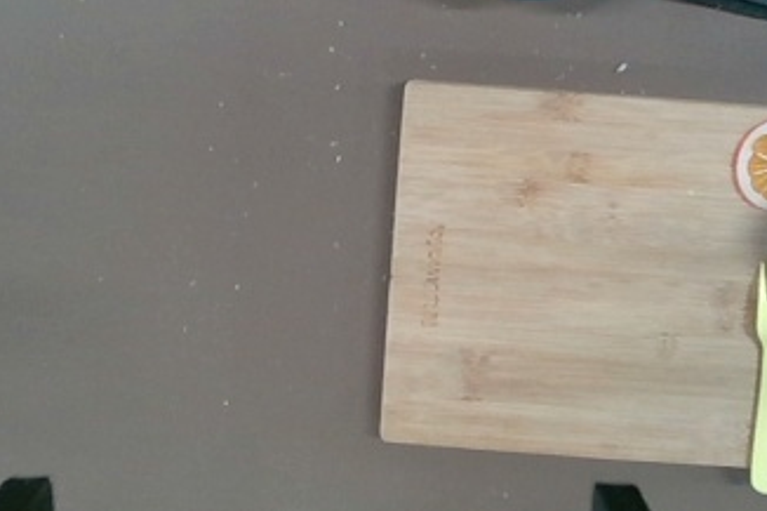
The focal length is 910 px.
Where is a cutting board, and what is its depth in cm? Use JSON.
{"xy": [577, 239], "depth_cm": 57.0}
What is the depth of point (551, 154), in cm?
56.0
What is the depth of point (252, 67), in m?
0.570
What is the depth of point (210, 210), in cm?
58.9
